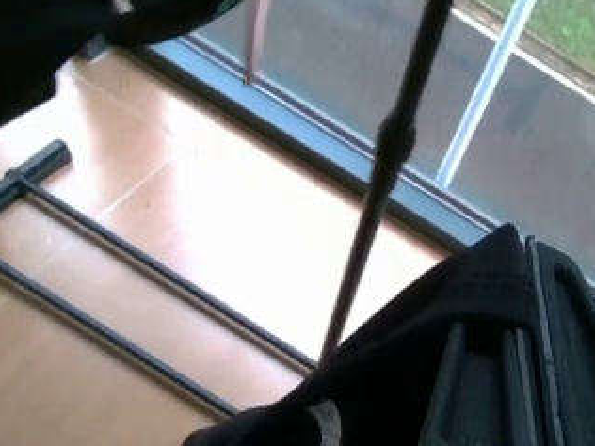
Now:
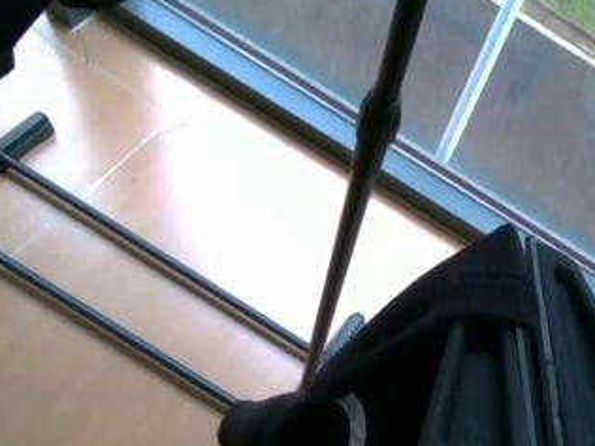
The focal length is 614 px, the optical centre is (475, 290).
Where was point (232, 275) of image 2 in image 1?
[241, 296]
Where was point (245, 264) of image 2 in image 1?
[253, 285]
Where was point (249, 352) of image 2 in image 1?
[257, 370]
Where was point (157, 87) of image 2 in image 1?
[170, 117]
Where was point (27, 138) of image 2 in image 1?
[46, 164]
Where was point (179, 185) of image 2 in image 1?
[191, 209]
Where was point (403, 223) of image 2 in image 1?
[404, 245]
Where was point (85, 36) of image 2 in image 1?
[103, 68]
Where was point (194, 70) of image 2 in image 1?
[207, 101]
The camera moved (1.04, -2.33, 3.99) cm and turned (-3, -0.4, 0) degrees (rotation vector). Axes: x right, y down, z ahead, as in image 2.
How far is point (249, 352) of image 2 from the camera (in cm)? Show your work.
Match in image 1: (257, 370)
Lens distortion: small
Without the rotation = (257, 370) rotated by (3, 0.4, 0) degrees = (263, 337)
Parallax in y = 337 − 352 = -15 px
Pixels from centre = 337 − 290 = 47 px
Depth = (focal length × move down − pixels from centre × move ahead) ÷ parallax = (614 × (-2.33) − 47 × 3.99) ÷ (-15) = (-1430.62 − 187.53) ÷ (-15) = -1618.15 ÷ (-15) = 107.9 cm
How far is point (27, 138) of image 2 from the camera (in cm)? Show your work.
Match in image 1: (46, 164)
Lens distortion: too large to triangulate
Estimated depth ≈ 110.6 cm
